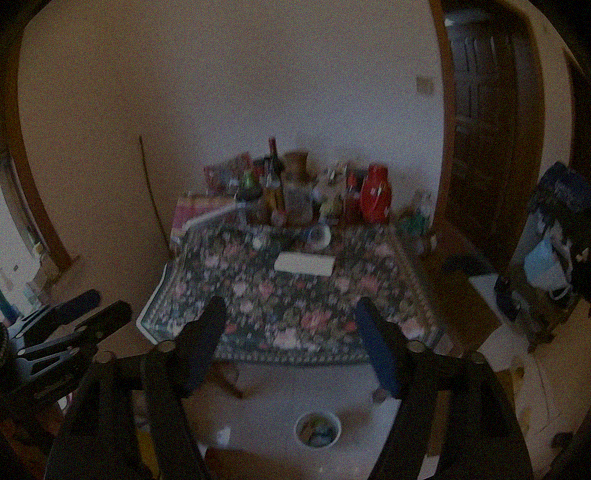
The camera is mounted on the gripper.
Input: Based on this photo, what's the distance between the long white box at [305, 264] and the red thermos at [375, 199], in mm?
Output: 306
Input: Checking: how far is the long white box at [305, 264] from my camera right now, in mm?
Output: 595
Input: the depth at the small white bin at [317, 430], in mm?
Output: 711
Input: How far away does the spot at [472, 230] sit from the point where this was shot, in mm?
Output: 1512
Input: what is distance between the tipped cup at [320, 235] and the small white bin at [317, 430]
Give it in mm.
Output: 805
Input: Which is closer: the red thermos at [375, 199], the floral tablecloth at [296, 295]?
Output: floral tablecloth
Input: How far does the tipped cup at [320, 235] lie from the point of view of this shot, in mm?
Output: 664
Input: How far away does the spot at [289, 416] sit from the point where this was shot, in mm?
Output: 842
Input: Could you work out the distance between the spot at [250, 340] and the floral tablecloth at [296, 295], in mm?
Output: 152
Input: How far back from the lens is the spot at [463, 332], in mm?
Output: 593
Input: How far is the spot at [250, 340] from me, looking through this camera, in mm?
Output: 447
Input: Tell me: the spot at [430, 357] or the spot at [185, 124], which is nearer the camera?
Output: spot at [430, 357]
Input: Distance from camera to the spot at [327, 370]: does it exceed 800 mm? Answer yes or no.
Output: yes
